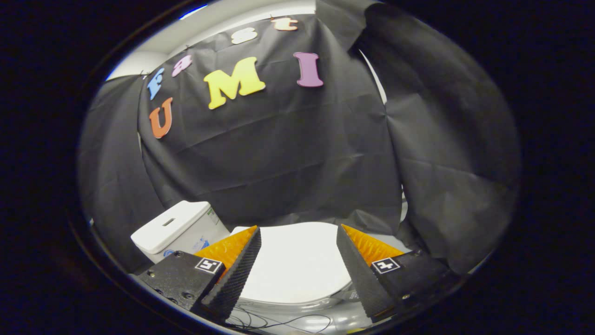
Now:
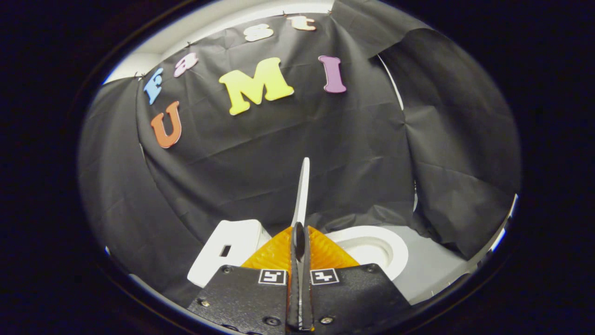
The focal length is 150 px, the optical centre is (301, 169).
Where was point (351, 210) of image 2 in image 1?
[329, 212]
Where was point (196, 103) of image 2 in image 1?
[185, 99]
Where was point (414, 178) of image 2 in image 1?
[401, 180]
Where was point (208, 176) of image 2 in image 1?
[190, 166]
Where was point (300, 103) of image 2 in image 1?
[272, 97]
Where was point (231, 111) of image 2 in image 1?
[210, 106]
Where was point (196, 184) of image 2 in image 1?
[180, 173]
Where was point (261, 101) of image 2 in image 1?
[235, 96]
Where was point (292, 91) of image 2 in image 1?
[263, 86]
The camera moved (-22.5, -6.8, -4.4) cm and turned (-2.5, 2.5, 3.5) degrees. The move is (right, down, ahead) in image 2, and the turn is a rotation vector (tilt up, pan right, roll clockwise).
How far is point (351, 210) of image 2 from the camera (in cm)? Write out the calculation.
Match in image 1: (329, 212)
Lens distortion: too large to triangulate
Estimated depth ≈ 112.1 cm
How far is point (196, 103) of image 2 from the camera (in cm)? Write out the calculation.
Match in image 1: (185, 99)
Lens distortion: too large to triangulate
Estimated depth ≈ 68.6 cm
